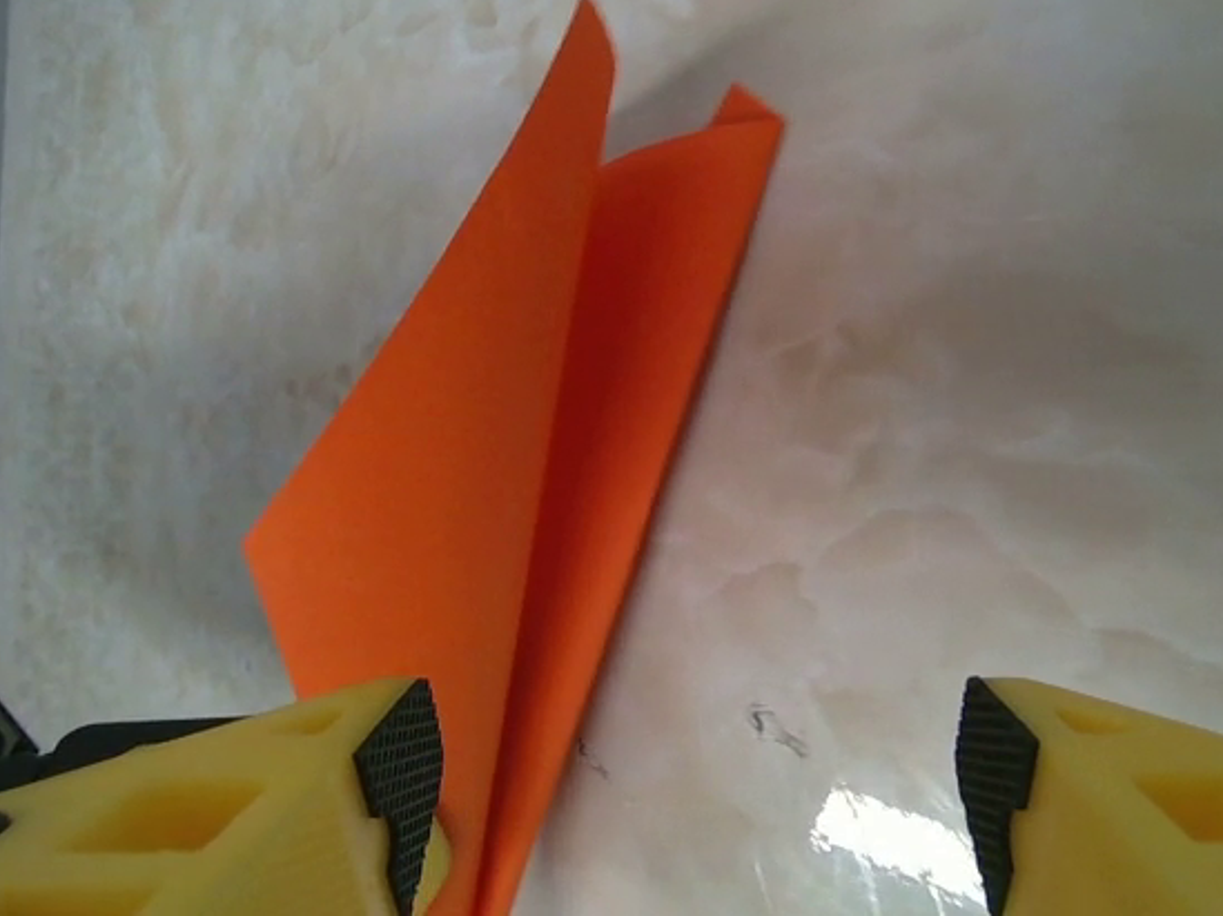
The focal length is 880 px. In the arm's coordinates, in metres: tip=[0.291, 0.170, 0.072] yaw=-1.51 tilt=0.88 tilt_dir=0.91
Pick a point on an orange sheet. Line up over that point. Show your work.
Orange sheet: at (540, 435)
Going straight down, the gripper lands at: (960, 636)
Offset right in the picture ~ -0.064 m
Offset up in the picture ~ 0.033 m
Picture right, in the arm's axes = (cos(yaw), sin(yaw)) = (cos(-1.51), sin(-1.51)) = (0.061, -0.998)
Picture up, in the arm's axes = (-sin(yaw), cos(yaw)) = (0.998, 0.061)
Move = offset right * picture right + offset up * picture up = -0.064 * (0.061, -0.998) + 0.033 * (0.998, 0.061) = (0.029, 0.066) m
Target = tip + move = (0.291, 0.170) + (0.029, 0.066) = (0.320, 0.236) m
Distance to move = sqrt(0.029**2 + 0.066**2) = 0.072 m
Already lined up (within 0.02 m)? 0.072 >= 0.02, so no
